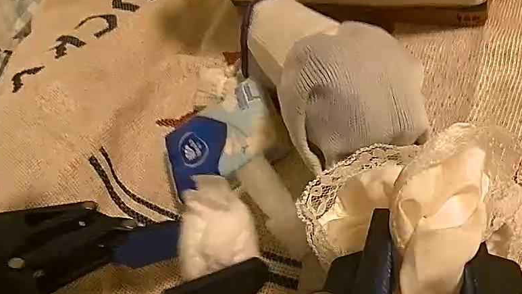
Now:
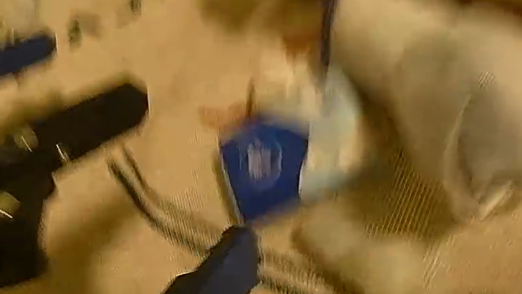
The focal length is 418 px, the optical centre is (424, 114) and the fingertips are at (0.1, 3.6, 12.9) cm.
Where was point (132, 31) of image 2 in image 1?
[106, 46]
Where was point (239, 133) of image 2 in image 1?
[178, 128]
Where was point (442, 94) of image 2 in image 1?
[297, 89]
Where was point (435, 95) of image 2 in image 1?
[293, 90]
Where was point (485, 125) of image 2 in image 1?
[326, 114]
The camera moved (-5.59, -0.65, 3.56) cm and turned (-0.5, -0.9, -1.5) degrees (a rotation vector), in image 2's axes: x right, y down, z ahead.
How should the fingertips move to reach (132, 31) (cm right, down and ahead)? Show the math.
Same point in image 1: (106, 46)
Lens distortion: too large to triangulate
Depth by eye ≈ 24.0 cm
Right of the camera ≈ -20.8 cm
Down from the camera ≈ -5.9 cm
Offset = (right, down, depth) - fingertips = (-20.8, -5.9, 24.0) - (0.1, 3.6, 12.9) = (-20.9, -9.5, 11.1) cm
Between the fingers? no
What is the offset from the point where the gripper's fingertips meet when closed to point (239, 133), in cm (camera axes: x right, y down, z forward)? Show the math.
Same point in image 1: (178, 128)
Lens distortion: too large to triangulate
Depth by eye ≈ 19.2 cm
Right of the camera ≈ -9.1 cm
Down from the camera ≈ 0.9 cm
Offset = (right, down, depth) - fingertips = (-9.1, 0.9, 19.2) - (0.1, 3.6, 12.9) = (-9.2, -2.7, 6.3) cm
Between the fingers? no
